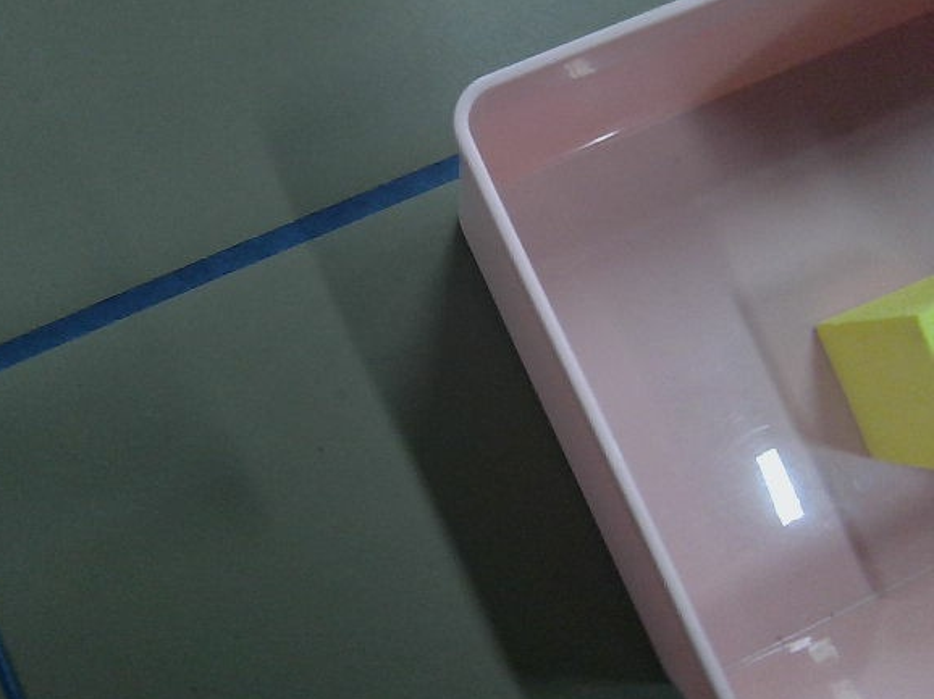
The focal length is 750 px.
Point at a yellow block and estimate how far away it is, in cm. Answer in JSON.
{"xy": [878, 344], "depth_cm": 28.8}
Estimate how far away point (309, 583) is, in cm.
30.7
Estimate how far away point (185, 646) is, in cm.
30.4
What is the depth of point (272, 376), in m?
0.312
